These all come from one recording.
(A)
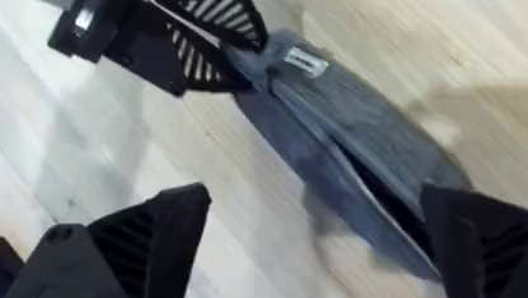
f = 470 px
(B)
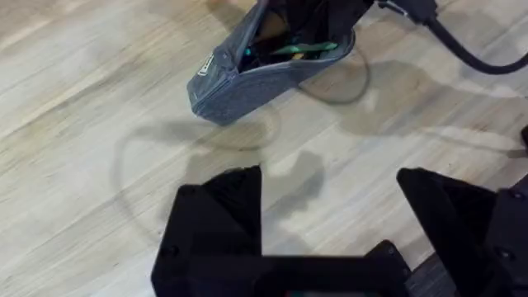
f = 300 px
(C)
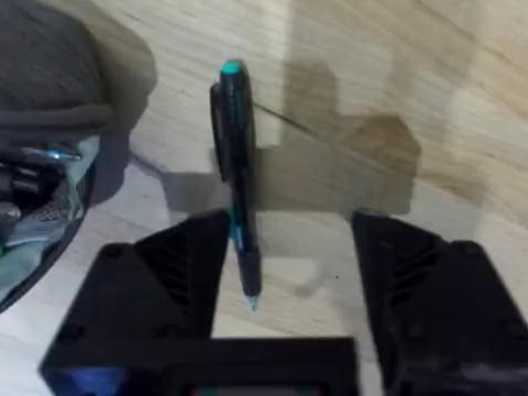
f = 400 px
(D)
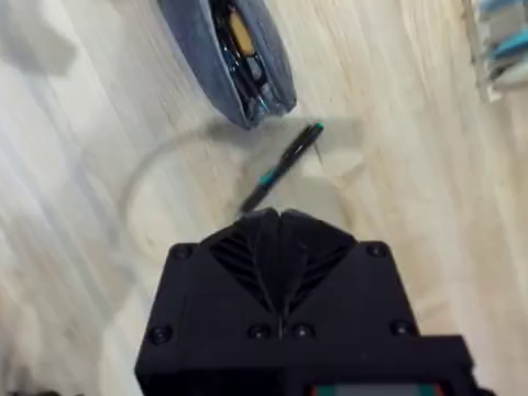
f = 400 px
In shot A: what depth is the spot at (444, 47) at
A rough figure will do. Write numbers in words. Three hundred forty-eight millimetres
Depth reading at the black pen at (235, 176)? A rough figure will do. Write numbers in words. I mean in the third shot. One hundred eighty-eight millimetres
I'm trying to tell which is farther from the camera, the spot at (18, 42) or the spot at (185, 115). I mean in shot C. The spot at (185, 115)
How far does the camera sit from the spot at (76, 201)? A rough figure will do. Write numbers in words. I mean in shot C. One hundred seventy millimetres
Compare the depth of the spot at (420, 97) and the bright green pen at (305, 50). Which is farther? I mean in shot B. The spot at (420, 97)
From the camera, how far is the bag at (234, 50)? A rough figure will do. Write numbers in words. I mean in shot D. Three hundred ninety-one millimetres
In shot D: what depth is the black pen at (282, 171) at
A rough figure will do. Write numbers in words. Four hundred forty millimetres
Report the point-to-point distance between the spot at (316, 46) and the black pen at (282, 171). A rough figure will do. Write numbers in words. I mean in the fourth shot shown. One hundred thirty-seven millimetres
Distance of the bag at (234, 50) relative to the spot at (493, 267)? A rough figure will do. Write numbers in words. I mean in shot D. Four hundred four millimetres
